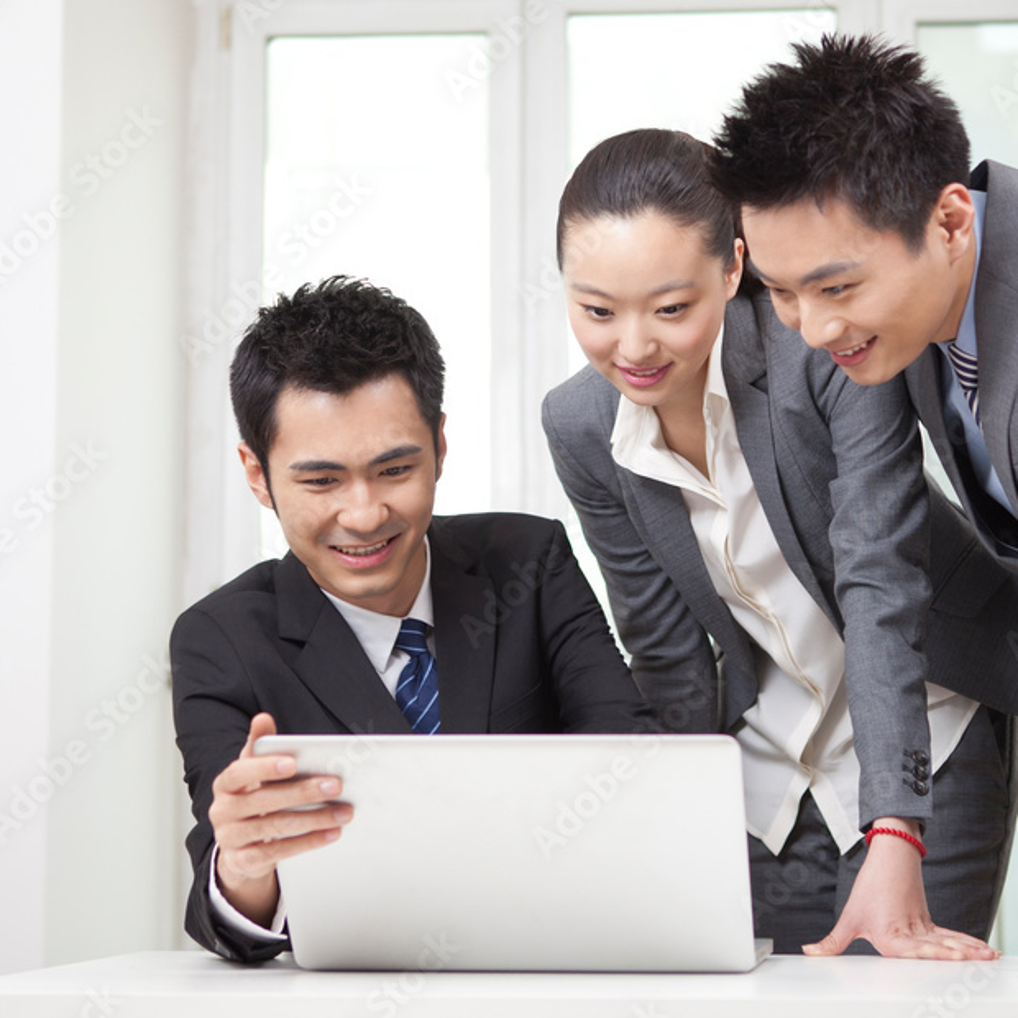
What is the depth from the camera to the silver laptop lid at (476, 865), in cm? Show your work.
Opposite edges: (278, 869), (750, 869)
Real span across the view ≈ 34.9 cm
Span in pixels = 750 - 278 = 472 px
Focal length ≈ 1410 px
Distance from the camera = focal length * real span / span in pixels = 1410 * 34.9 / 472 = 104.3 cm
